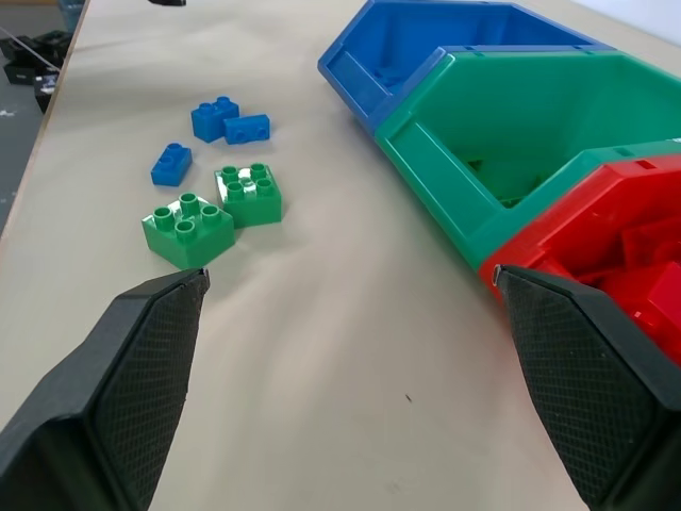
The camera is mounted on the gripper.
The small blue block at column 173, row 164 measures 1.8 cm across.
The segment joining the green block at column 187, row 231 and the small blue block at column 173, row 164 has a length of 7.9 cm.
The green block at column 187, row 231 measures 3.8 cm across.
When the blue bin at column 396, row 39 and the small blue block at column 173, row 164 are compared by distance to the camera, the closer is the small blue block.
